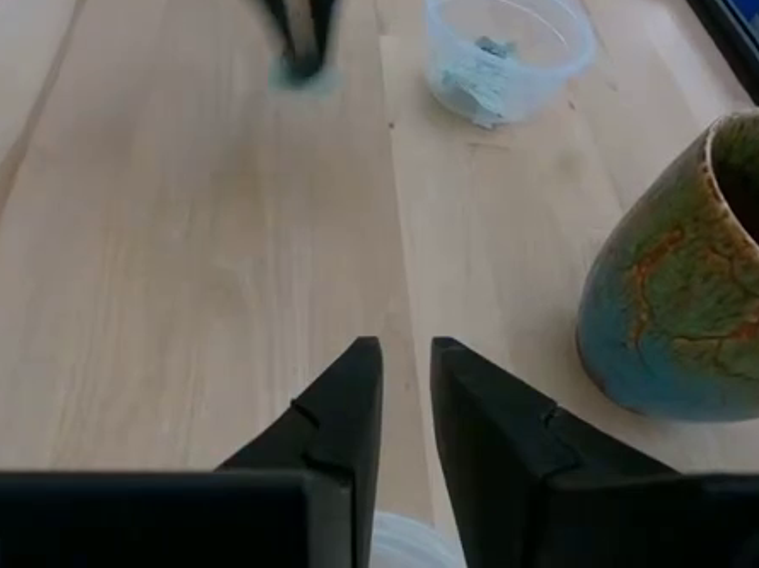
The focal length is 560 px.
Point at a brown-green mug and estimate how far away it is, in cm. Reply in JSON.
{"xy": [734, 318], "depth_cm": 17.3}
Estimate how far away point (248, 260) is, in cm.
25.7
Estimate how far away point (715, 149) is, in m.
0.207
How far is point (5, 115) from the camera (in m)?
0.276
